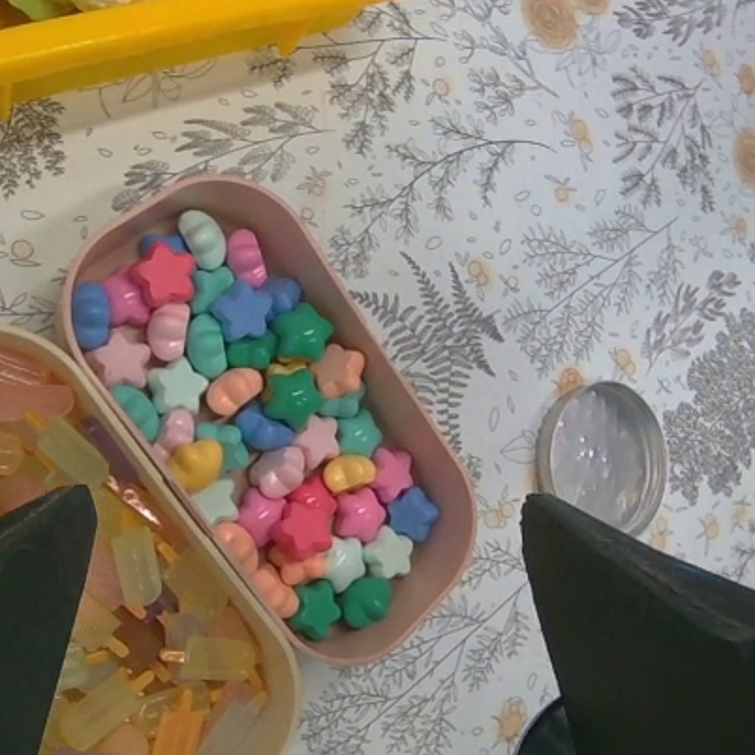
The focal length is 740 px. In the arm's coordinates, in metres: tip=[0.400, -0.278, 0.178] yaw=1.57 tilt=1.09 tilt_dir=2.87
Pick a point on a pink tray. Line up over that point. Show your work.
Pink tray: at (241, 205)
Going straight down, the gripper lands at: (142, 516)
Offset right in the picture ≈ 0.031 m
Offset up in the picture ≈ 0.119 m
Picture right, in the arm's axes = (cos(yaw), sin(yaw)) = (cos(1.57), sin(1.57)) = (0.001, 1.000)
Picture up, in the arm's axes = (-sin(yaw), cos(yaw)) = (-1.000, 0.001)
Move = offset right * picture right + offset up * picture up = 0.031 * (0.001, 1.000) + 0.119 * (-1.000, 0.001) = (-0.119, 0.031) m
Target = tip + move = (0.400, -0.278) + (-0.119, 0.031) = (0.281, -0.247) m
Length of the move = sqrt((-0.119)^2 + 0.031^2) = 0.123 m
Lined up before moving (within 0.02 m)? 0.123 >= 0.02, so no
